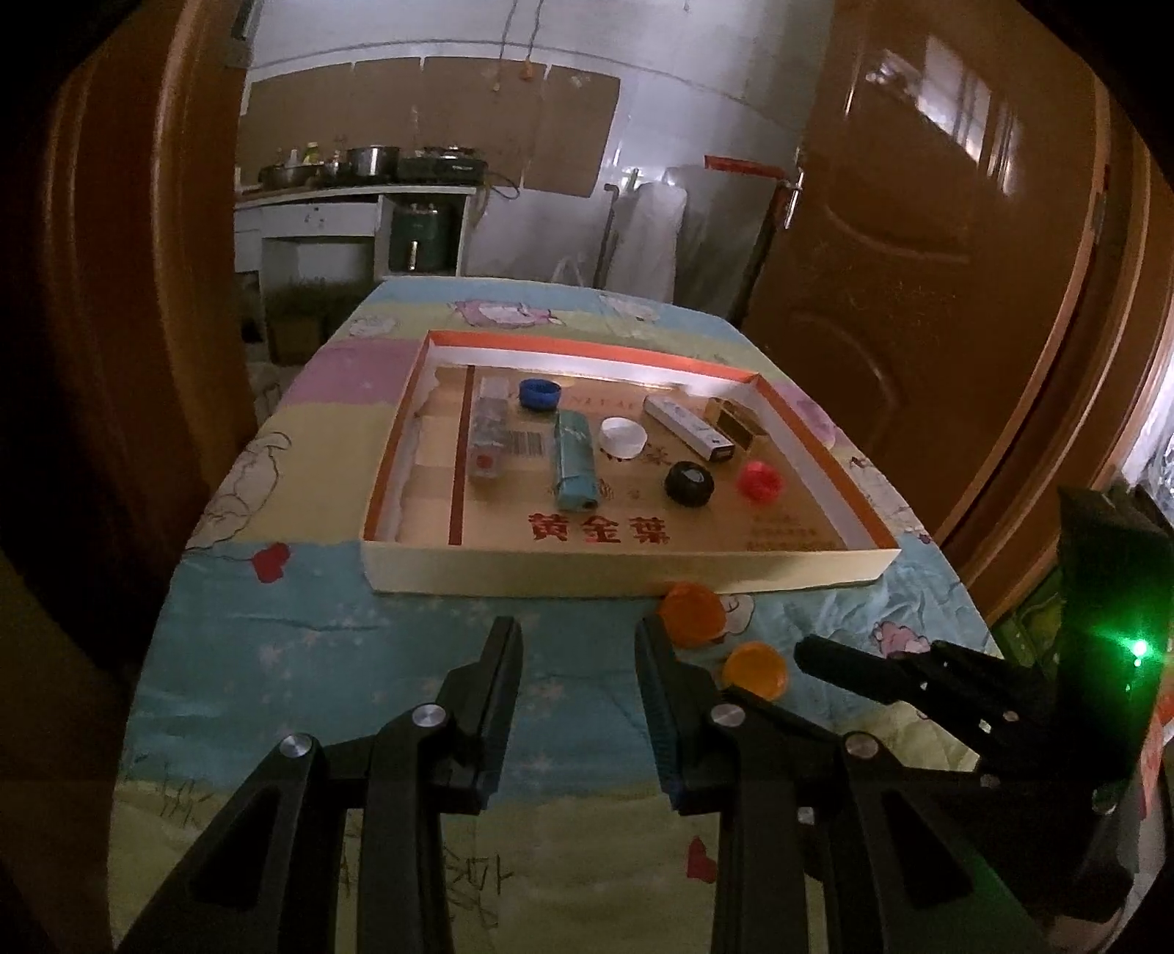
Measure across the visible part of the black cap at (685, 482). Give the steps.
Actual size: about 2.9 cm
Edges: (668, 473), (711, 495)
Size in the image = sqrt((711 - 668)^2 + (495 - 473)^2) = 48 px
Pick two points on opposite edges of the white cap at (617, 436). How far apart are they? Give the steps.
Actual size: about 3.0 cm
Edges: (599, 430), (644, 445)
Size in the image = sqrt((644 - 599)^2 + (445 - 430)^2) = 47 px
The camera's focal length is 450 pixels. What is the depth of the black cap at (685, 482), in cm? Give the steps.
Depth = focal length * actual size / size in the image = 450 * 2.9 / 48 = 27.2 cm
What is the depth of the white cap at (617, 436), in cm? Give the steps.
Depth = focal length * actual size / size in the image = 450 * 3.0 / 47 = 28.7 cm
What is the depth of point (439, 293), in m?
0.504
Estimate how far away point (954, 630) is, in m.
0.236
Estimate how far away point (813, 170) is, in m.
0.746
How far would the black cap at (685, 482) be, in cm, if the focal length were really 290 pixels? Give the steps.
Depth = focal length * actual size / size in the image = 290 * 2.9 / 48 = 17.5 cm
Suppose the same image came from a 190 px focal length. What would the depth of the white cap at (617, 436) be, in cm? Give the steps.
Depth = focal length * actual size / size in the image = 190 * 3.0 / 47 = 12.1 cm
